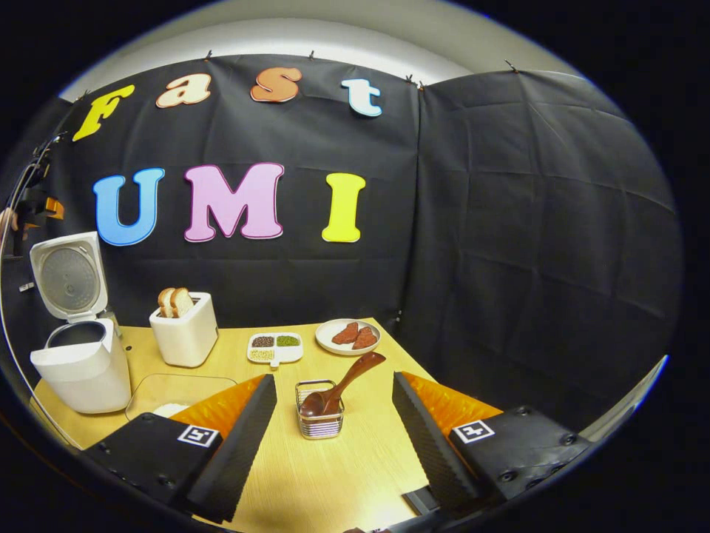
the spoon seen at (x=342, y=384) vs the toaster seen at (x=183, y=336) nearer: the spoon
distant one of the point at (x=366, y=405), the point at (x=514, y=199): the point at (x=514, y=199)
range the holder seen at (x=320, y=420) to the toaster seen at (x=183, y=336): 395 millimeters
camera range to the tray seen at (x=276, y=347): 620 millimeters
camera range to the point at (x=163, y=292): 459 millimeters
